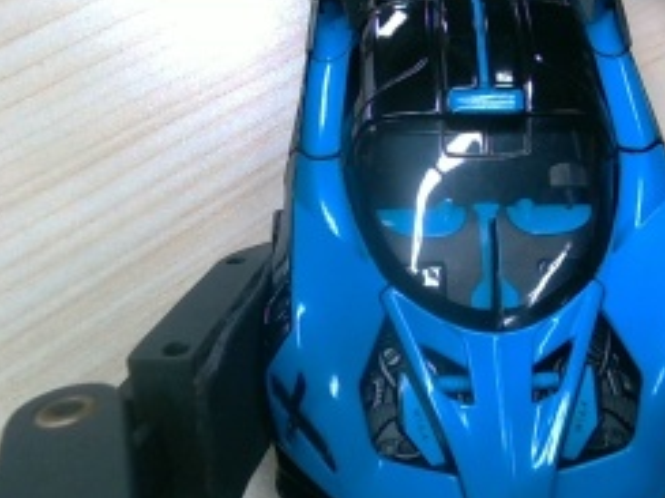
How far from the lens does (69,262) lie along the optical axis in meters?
0.126

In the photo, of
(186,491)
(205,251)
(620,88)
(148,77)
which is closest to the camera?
(186,491)

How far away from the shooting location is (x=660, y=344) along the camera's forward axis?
68mm

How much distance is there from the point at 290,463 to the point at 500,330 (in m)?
0.031

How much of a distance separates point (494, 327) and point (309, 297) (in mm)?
24

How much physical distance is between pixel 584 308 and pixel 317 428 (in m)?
0.036

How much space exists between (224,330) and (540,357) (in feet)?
0.125

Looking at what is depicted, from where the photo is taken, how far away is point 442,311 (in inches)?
2.90

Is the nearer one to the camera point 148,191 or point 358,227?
point 358,227

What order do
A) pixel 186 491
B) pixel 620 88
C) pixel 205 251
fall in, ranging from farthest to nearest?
1. pixel 205 251
2. pixel 620 88
3. pixel 186 491

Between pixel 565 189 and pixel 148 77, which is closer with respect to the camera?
pixel 565 189

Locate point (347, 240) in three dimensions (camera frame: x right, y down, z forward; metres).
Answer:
(0.002, -0.001, 0.080)

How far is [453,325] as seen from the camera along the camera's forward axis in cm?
7.3

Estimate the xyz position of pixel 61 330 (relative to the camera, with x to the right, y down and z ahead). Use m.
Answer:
(-0.049, 0.015, 0.118)

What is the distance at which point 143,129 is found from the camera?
14.1cm

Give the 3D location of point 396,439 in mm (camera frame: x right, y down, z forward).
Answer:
(8, 23, 70)

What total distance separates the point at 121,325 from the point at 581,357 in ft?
0.276

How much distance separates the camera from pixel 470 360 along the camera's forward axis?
0.232 feet

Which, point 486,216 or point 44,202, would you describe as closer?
point 486,216

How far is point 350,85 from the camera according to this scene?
0.294ft

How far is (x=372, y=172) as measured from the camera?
0.082 m

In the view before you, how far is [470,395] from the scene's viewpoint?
69 mm
